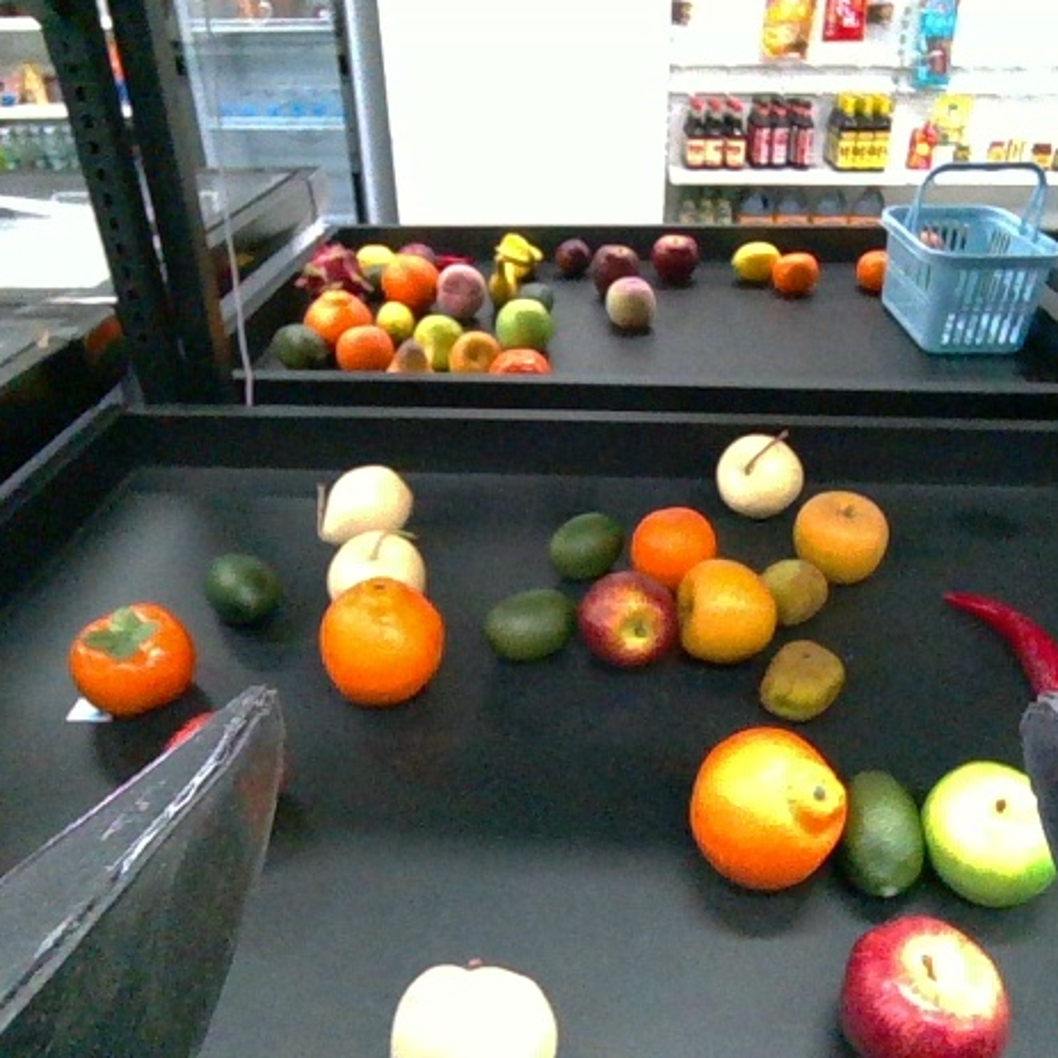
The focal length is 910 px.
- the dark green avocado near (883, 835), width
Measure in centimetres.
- Maybe 4.8 cm.
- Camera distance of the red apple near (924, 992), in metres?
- It's 0.461 m away.
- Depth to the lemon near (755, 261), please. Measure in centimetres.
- 176.6 cm or so.
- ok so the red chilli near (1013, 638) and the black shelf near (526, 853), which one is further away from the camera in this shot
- The red chilli, I'd say.
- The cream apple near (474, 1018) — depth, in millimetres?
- The camera is 446 mm from the cream apple near (474, 1018).
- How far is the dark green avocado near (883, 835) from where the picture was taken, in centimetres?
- Looks like 57.3 cm.
